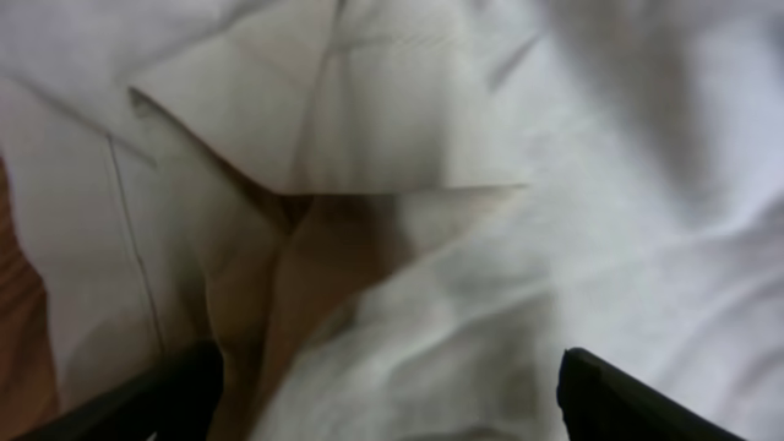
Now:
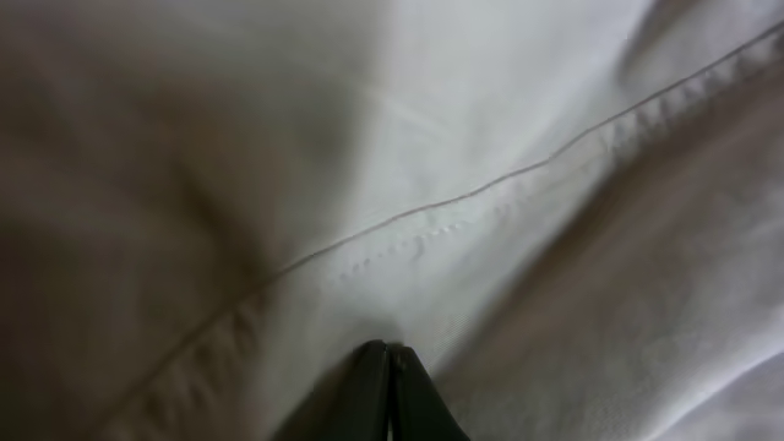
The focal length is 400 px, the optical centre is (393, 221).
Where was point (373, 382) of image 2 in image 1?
on the gripper
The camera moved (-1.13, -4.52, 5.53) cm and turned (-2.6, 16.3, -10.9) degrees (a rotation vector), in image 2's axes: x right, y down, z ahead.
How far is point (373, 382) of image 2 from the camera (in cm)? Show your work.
Same point in image 1: it moves with the camera, so can't triangulate
Depth ~ 7.2 cm
